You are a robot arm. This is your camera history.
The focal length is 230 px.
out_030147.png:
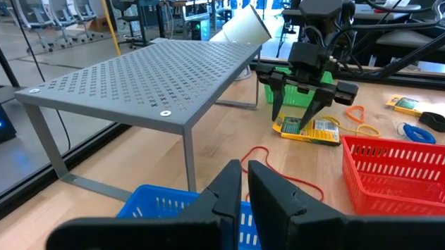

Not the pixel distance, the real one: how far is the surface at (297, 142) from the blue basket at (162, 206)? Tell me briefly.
Around 0.261 meters, point to point.
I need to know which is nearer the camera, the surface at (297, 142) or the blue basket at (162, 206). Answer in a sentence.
That's the blue basket at (162, 206).
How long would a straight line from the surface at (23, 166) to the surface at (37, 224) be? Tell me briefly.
Roughly 2.093 meters in a straight line.
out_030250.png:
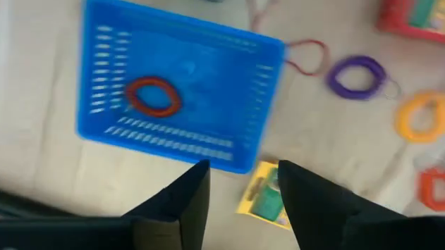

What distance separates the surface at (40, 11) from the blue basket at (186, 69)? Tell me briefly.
approx 0.151 meters
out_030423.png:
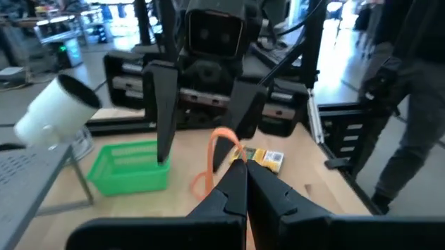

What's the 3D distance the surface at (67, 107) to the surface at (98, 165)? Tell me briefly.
Around 0.138 meters, point to point.
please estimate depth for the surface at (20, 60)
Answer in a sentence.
I'd say 3.786 meters.
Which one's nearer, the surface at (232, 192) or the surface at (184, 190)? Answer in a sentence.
The surface at (232, 192) is in front.
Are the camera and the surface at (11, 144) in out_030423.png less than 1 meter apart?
yes
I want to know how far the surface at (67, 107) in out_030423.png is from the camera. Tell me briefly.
Maybe 0.472 meters.
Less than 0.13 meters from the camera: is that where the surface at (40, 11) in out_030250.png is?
no
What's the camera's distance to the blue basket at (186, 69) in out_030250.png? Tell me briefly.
0.232 meters.
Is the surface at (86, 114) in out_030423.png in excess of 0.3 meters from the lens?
yes
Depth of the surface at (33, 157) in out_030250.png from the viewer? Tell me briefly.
Depth: 0.263 meters.
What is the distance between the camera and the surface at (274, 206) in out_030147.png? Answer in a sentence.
It's 0.069 meters away.
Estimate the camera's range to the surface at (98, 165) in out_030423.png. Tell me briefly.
0.462 meters from the camera.
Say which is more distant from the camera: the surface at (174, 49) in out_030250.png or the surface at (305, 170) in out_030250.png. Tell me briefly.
Looks like the surface at (174, 49) in out_030250.png.
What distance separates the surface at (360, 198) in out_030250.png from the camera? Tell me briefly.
Roughly 0.067 meters from the viewpoint.
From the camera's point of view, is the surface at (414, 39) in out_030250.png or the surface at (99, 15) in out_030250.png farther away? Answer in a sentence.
That's the surface at (414, 39) in out_030250.png.
